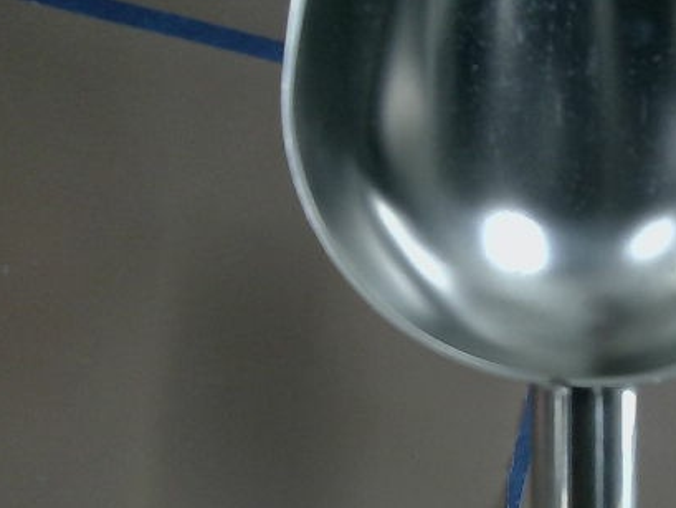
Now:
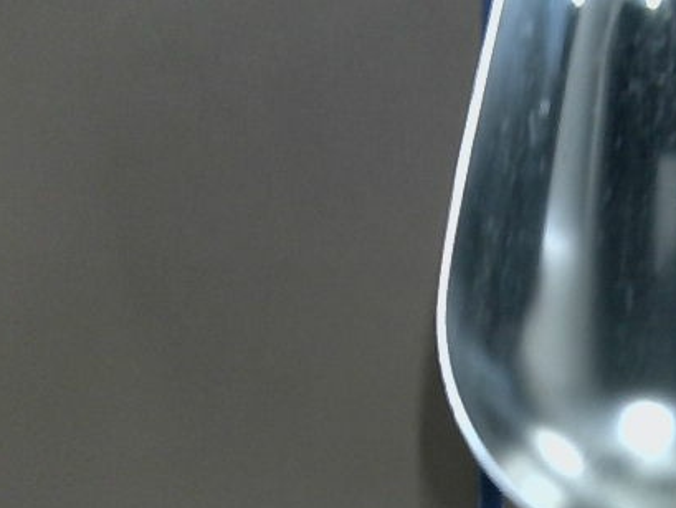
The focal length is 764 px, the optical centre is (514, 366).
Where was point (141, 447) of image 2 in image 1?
[346, 488]
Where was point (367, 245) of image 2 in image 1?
[473, 408]
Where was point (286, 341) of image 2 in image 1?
[426, 447]
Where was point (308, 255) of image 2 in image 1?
[445, 409]
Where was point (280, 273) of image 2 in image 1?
[430, 416]
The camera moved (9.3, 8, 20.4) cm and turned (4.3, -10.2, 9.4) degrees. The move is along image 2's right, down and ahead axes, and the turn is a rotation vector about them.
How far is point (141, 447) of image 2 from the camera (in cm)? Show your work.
In image 1: (346, 488)
Lens distortion: small
With the camera's turn undone = (346, 488) rotated by (-4.3, 10.2, -9.4) degrees = (509, 559)
Shift in x = 509 - 141 = 368 px
Pixels from centre = 509 - 514 = -5 px
Depth = (focal length · move right - pixels from centre · move ahead) / shift = (764 · 9.3 - (-5) · 20.4) / 368 = (7105.2 - (-102)) / 368 = 7207.2 / 368 = 19.6 cm
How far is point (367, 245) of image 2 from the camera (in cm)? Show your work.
In image 1: (473, 408)
Lens distortion: small
With the camera's turn undone = (473, 408) rotated by (-4.3, 10.2, -9.4) degrees = (622, 461)
Shift in x = 622 - 367 = 255 px
Pixels from centre = 622 - 514 = 108 px
Depth = (focal length · move right - pixels from centre · move ahead) / shift = (764 · 9.3 - 108 · 20.4) / 255 = (7105.2 - 2203.2) / 255 = 4902 / 255 = 19.2 cm
